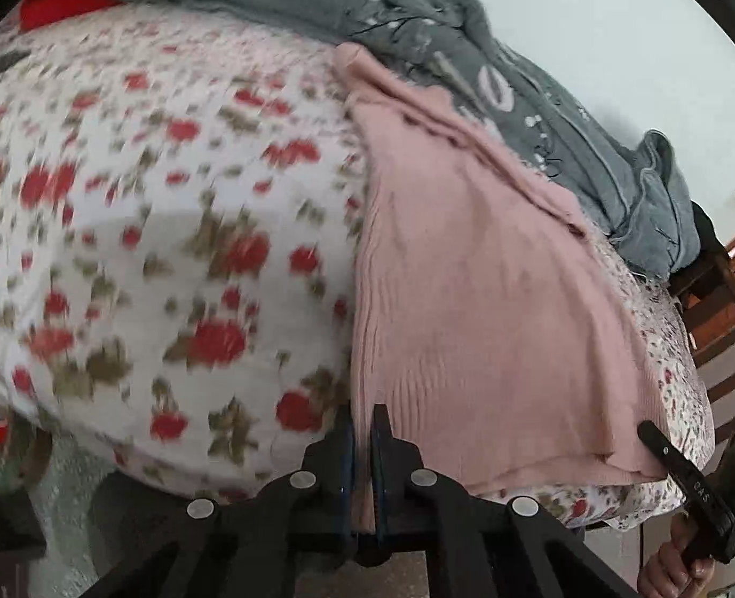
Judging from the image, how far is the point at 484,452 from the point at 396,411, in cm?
5.7 centimeters

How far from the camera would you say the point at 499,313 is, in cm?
18.0 centimeters

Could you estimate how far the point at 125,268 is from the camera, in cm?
10.7 centimeters

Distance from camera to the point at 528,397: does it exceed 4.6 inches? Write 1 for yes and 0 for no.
1

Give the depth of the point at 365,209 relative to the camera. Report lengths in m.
0.163 meters

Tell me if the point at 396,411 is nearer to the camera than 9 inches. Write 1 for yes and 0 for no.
1

